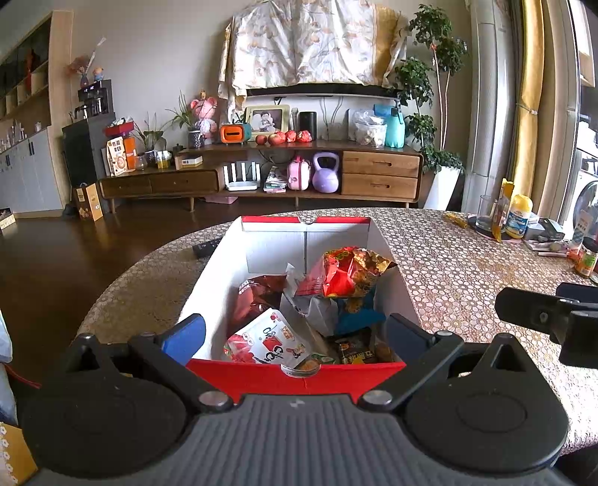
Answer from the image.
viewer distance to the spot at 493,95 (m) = 1.22
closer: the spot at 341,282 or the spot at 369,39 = spot at 341,282
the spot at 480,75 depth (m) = 1.23
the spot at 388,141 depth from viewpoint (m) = 1.65
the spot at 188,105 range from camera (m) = 1.87
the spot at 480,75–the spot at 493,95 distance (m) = 0.16
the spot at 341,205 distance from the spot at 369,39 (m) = 1.19
